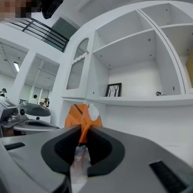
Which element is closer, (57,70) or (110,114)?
(110,114)

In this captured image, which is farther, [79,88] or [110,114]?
[110,114]

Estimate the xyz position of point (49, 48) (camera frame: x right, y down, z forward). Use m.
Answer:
(-1.321, -1.382, 1.359)

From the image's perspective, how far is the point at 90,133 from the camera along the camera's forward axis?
0.099m

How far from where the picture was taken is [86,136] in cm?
10.6

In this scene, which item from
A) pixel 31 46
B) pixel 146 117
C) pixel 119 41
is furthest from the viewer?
pixel 31 46

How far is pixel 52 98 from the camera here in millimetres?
1404

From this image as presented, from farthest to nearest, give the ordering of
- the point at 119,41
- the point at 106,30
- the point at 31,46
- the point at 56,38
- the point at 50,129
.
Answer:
the point at 56,38, the point at 31,46, the point at 106,30, the point at 119,41, the point at 50,129

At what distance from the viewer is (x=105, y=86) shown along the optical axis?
49.5cm

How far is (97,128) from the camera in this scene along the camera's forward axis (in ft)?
0.319

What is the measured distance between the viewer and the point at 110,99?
0.895 ft

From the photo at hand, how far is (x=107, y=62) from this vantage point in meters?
0.481

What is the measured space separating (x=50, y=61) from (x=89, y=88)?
1970 millimetres

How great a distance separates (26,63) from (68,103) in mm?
1678

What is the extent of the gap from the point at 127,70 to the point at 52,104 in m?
1.497

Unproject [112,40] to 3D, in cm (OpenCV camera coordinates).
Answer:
(17.7, -52.4, 52.6)

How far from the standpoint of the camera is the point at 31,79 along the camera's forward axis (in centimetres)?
309.8

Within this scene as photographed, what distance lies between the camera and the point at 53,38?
5.201 ft

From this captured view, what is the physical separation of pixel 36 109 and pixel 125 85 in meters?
1.120

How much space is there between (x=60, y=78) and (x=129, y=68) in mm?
1428

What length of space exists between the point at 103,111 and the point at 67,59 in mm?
1495

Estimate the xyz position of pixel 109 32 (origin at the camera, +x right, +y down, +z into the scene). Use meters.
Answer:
(0.131, -0.554, 0.452)

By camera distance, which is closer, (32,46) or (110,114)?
(110,114)
